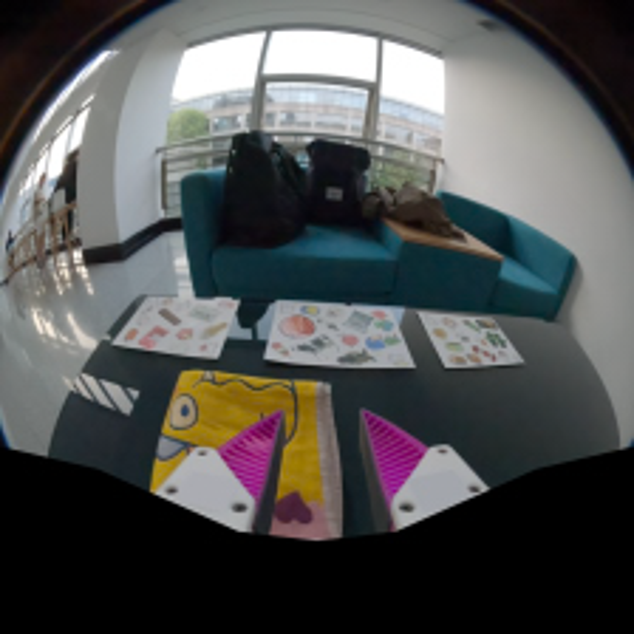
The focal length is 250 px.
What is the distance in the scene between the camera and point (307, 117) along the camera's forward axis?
2028 millimetres

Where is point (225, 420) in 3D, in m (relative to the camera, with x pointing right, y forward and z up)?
(-0.091, 0.216, -0.102)

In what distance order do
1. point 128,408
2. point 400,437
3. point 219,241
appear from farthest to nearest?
point 219,241
point 128,408
point 400,437

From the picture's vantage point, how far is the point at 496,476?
179 millimetres

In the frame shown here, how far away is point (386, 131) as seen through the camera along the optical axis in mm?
2050

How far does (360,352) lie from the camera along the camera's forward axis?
352 mm

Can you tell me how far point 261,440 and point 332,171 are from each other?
113.3 centimetres

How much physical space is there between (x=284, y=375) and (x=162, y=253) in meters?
2.209

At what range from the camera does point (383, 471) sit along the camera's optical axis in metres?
0.085

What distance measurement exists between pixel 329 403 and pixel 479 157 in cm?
235.5

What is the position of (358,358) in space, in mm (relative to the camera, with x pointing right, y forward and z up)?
(57, 341, -59)

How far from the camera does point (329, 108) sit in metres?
1.964

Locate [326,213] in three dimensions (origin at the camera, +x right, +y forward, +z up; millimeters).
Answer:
(42, 1042, 458)

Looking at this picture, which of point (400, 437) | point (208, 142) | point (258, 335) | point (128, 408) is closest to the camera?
point (400, 437)

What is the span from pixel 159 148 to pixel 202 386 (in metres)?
3.084

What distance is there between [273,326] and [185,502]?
13.02 inches

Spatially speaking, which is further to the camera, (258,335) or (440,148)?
(440,148)

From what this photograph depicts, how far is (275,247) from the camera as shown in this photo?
2.531ft

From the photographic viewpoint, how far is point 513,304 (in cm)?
80.6

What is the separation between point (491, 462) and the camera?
19.8 centimetres

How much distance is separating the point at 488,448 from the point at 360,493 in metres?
0.173

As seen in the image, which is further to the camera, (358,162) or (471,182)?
(471,182)

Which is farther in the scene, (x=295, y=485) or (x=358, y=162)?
(x=358, y=162)
